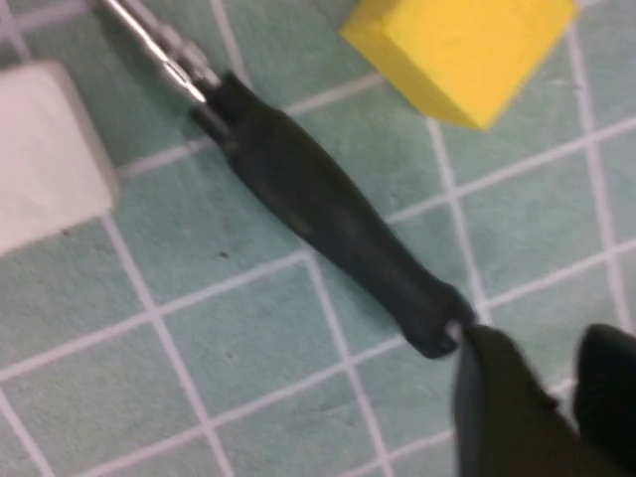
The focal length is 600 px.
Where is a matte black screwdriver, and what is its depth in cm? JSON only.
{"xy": [329, 214], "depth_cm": 16.6}
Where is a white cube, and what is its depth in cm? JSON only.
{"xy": [44, 149], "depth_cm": 13.2}
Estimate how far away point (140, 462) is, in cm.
19.8
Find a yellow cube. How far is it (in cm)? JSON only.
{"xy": [457, 50], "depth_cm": 15.0}
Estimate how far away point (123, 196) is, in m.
0.170
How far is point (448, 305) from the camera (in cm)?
18.2
